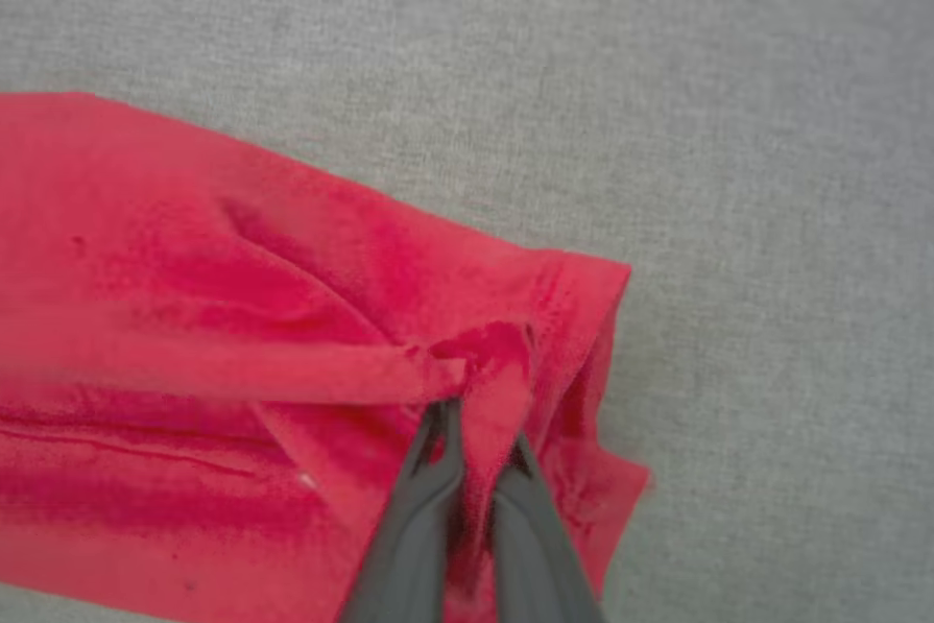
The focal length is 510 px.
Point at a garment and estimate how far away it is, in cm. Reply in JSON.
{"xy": [140, 327], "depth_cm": 12.9}
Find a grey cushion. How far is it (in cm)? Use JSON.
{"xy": [840, 160], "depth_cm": 15.1}
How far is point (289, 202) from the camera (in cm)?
13.1
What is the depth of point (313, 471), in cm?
13.0
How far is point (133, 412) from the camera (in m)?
0.141
